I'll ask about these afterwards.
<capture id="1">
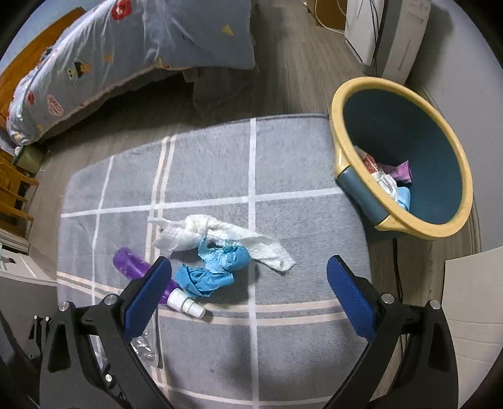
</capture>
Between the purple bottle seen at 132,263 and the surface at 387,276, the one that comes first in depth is the purple bottle seen at 132,263.
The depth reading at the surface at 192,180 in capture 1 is 23 cm.
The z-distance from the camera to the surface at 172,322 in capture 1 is 18 cm.
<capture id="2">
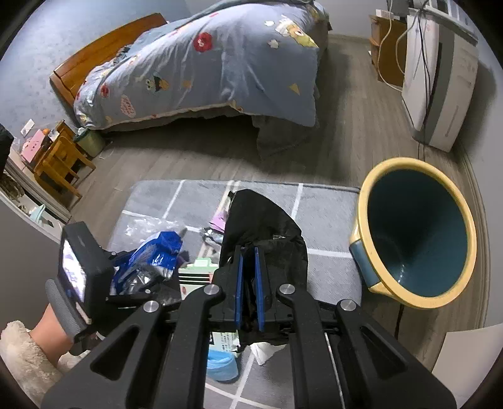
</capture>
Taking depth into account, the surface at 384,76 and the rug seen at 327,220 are 132 cm apart.
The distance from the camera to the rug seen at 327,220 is 28 cm.
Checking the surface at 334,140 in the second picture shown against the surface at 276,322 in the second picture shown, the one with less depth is the surface at 276,322 in the second picture shown.
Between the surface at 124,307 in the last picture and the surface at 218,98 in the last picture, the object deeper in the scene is the surface at 218,98 in the last picture.
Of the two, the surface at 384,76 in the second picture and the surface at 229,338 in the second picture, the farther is the surface at 384,76 in the second picture.
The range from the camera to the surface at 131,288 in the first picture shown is 7 cm.
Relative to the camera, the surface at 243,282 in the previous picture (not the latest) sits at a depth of 19 cm.
